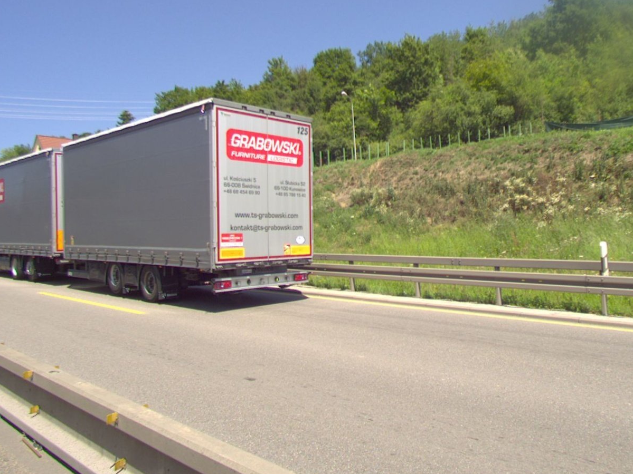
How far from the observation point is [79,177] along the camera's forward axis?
51.4 ft

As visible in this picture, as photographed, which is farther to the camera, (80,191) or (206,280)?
(80,191)

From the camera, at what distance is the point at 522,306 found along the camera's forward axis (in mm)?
9795

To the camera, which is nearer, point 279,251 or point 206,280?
point 279,251

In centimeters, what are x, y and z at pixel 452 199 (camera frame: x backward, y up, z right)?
(-2508, 177, 662)

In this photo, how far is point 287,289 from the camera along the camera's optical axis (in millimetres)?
10011

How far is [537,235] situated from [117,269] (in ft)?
45.8

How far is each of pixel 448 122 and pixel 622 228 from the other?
1033 inches

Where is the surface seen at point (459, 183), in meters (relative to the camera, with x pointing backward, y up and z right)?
(-25.42, 2.59, 7.07)

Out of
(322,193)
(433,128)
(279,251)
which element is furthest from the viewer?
(433,128)

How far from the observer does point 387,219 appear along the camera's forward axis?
2561 cm

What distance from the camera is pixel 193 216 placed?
34.6 ft

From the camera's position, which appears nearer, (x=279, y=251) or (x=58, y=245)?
(x=279, y=251)

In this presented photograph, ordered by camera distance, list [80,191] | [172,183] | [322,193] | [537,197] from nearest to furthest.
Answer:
1. [322,193]
2. [172,183]
3. [80,191]
4. [537,197]

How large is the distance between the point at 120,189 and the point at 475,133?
34268mm

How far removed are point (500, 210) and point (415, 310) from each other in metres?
13.9

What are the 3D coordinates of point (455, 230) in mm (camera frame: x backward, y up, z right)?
(-21874, 291, 5921)

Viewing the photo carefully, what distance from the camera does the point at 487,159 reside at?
2672 centimetres

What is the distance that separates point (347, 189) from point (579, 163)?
1570 centimetres

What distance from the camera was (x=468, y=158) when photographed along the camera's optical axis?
1084 inches

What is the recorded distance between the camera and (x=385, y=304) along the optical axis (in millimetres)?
10949

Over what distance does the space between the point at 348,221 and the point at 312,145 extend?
5.86 ft

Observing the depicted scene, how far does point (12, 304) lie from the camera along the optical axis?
1283 cm
